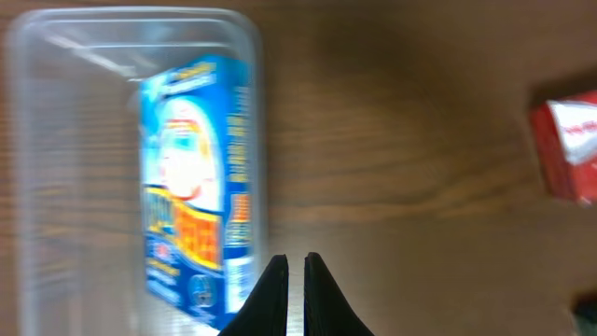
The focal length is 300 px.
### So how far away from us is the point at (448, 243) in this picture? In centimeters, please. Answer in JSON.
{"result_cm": 27.8}

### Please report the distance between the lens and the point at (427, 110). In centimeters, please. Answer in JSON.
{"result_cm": 27.4}

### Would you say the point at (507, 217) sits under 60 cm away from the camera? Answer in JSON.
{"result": true}

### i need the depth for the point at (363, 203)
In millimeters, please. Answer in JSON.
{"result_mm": 274}

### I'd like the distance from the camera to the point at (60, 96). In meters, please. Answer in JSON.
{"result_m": 0.259}

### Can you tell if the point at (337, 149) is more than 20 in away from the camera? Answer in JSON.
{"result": false}

